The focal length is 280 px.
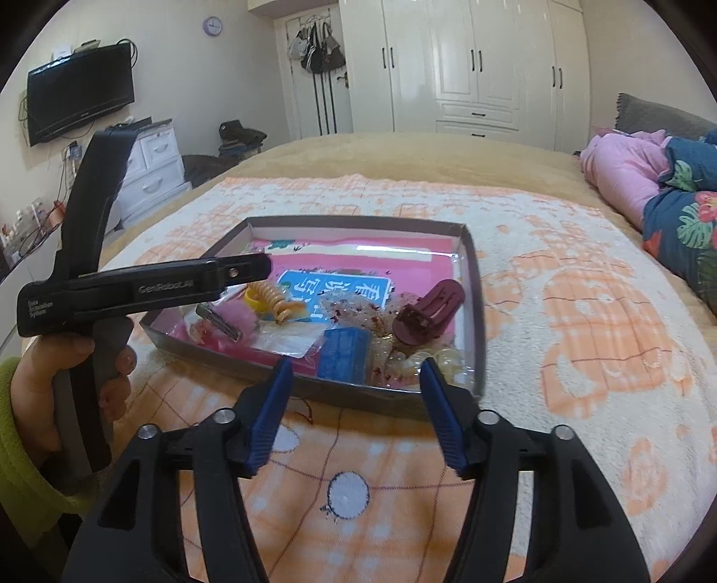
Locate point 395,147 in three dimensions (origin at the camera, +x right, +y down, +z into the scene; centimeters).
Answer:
(15.4, -57.7, 96.0)

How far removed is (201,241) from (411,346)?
393mm

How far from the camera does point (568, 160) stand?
97.9 centimetres

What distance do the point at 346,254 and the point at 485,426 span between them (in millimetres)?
283

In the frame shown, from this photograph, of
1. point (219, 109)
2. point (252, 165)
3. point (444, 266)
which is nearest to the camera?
point (444, 266)

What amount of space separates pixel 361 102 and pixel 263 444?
2766 mm

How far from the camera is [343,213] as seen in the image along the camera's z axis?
0.432 metres

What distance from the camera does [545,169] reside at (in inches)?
29.64

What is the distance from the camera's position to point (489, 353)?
0.667 ft

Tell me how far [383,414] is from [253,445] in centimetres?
12.6

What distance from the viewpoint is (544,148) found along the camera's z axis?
183.7 centimetres

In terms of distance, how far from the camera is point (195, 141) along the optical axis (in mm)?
1684

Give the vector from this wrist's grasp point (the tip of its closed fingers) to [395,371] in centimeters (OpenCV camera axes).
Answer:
(2.5, 1.3, 4.3)

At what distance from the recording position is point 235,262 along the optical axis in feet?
0.518

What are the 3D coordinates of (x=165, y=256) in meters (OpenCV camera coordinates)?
(-0.326, -0.065, 0.385)

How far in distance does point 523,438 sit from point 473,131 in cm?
267.8

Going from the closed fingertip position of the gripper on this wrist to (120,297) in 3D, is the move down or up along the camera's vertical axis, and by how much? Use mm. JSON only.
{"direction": "up", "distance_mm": 35}

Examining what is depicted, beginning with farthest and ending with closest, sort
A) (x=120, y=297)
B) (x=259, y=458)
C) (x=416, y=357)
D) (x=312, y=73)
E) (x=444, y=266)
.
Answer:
(x=312, y=73), (x=444, y=266), (x=416, y=357), (x=120, y=297), (x=259, y=458)

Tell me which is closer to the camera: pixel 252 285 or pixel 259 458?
pixel 259 458

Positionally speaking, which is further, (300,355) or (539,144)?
(539,144)

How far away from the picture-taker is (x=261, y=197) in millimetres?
554

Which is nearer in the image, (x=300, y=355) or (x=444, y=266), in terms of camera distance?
(x=300, y=355)

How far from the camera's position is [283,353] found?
19.3 cm

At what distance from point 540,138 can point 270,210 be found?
2.612 meters

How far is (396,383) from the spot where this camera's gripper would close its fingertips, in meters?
0.050

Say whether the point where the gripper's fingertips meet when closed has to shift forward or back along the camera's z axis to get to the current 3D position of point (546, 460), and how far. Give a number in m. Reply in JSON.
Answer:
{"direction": "back", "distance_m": 0.076}

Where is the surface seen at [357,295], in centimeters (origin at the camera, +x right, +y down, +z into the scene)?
(0.1, 0.0, 22.8)
